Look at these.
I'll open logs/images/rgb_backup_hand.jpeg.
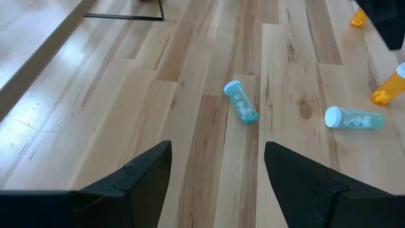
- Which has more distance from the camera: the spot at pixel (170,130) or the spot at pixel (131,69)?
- The spot at pixel (131,69).
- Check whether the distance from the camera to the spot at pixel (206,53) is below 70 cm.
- Yes.
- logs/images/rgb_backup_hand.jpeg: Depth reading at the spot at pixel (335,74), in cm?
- About 32.8 cm.
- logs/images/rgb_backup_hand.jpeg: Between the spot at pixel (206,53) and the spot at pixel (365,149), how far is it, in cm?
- About 27.7 cm.
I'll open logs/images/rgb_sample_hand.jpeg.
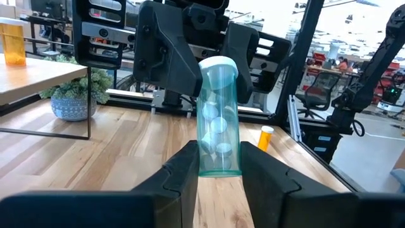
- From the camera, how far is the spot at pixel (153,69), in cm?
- About 16.3 cm.
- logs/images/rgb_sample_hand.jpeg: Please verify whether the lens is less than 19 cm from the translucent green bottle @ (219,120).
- Yes.
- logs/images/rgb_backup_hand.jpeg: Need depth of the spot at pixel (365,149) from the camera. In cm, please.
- About 25.6 cm.
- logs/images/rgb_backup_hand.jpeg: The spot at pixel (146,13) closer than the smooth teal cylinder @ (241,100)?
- No.
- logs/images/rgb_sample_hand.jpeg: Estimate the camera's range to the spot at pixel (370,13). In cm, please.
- About 354.0 cm.
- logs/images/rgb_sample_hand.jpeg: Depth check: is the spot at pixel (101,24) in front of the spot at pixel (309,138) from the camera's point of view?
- Yes.
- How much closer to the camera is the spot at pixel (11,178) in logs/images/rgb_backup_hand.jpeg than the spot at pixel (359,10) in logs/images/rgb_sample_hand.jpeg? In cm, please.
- 331.3 cm.
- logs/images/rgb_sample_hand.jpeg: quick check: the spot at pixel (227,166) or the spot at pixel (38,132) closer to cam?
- The spot at pixel (227,166).
